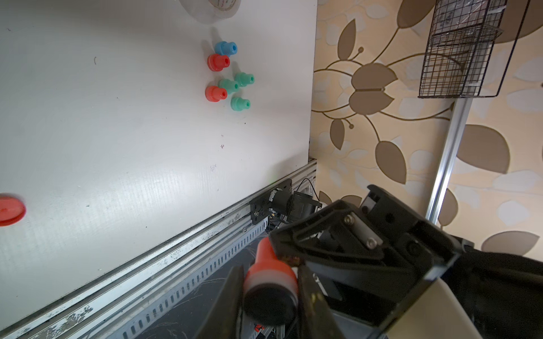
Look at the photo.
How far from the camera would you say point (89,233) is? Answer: 248mm
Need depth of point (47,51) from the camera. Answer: 194mm
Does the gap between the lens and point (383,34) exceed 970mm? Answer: no
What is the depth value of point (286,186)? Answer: 617mm
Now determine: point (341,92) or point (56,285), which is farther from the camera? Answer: point (341,92)
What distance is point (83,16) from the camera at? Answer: 209mm
